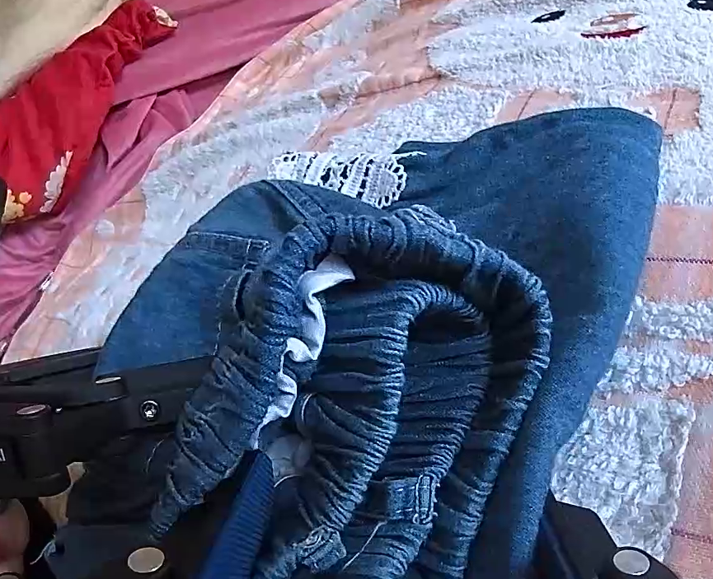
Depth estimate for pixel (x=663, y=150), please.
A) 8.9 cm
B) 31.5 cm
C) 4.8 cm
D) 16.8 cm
D) 16.8 cm
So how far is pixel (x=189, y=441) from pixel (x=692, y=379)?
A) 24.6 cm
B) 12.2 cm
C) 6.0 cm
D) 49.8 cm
B) 12.2 cm
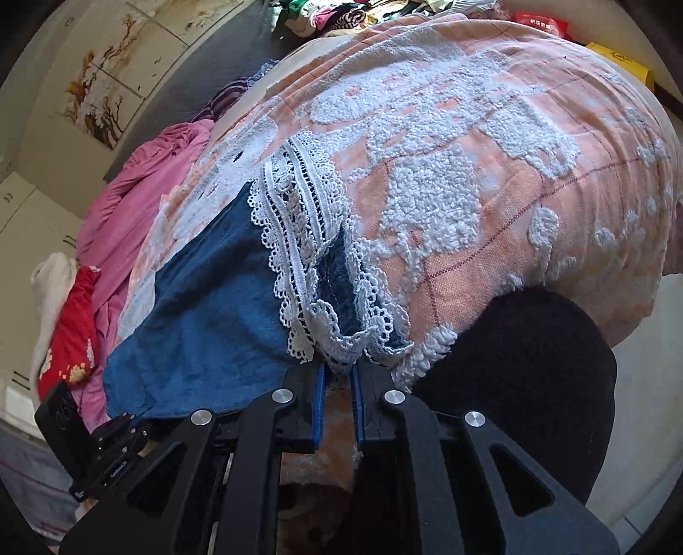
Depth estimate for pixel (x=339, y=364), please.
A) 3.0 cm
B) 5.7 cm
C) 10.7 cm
C) 10.7 cm
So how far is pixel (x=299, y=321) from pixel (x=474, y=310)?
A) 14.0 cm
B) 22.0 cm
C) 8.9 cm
C) 8.9 cm
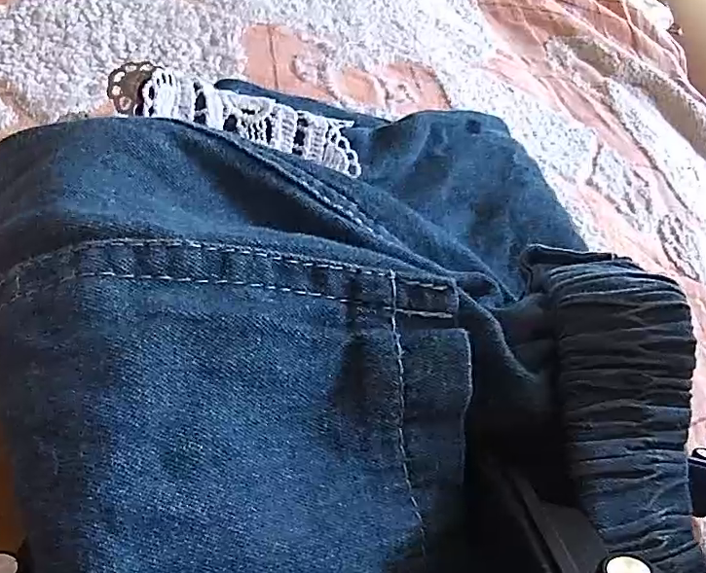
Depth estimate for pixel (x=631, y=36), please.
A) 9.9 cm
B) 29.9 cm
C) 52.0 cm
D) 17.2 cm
C) 52.0 cm
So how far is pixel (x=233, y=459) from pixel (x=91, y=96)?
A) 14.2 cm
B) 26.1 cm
A) 14.2 cm
